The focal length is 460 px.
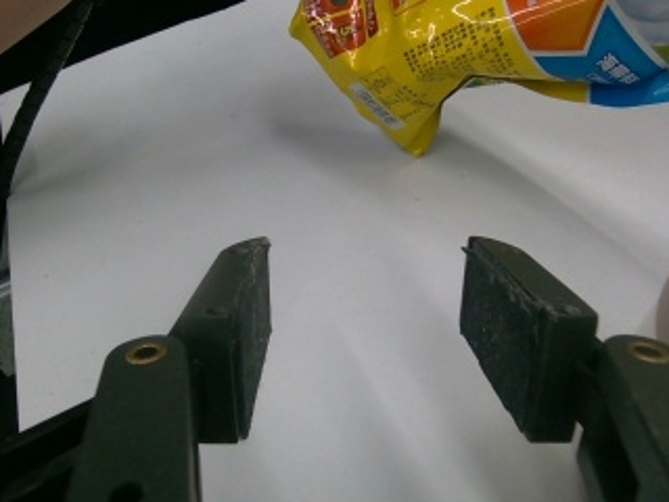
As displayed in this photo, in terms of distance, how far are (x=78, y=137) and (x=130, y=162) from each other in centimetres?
6.6

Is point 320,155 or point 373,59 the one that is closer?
point 373,59

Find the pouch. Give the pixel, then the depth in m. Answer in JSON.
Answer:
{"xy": [475, 53], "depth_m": 0.190}

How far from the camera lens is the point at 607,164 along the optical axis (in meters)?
0.234

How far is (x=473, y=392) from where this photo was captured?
0.563ft

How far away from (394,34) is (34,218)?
0.243 m

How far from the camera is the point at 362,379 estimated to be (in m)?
0.182

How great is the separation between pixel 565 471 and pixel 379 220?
0.134 metres

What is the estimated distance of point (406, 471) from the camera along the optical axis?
0.158 m

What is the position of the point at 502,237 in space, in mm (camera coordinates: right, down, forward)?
(80, -6, 215)

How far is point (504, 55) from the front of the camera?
0.185m

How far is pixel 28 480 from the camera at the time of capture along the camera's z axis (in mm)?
60

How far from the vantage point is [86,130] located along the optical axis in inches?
13.27

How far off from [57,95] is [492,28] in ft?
1.179

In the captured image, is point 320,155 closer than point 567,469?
No

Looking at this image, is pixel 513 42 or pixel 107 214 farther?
pixel 107 214

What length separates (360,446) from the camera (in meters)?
0.166

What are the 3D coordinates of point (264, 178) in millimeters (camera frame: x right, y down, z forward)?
(-42, -43, 270)
